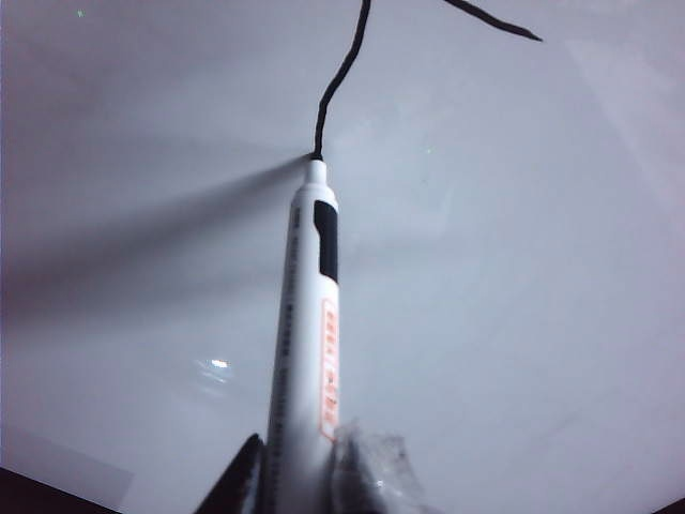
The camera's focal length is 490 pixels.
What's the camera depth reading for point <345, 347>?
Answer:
22.4 centimeters
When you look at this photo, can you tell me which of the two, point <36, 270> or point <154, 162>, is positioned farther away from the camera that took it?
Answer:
point <36, 270>
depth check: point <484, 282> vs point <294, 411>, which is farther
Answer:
point <484, 282>
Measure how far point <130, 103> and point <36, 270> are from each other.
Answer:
12.2 centimeters
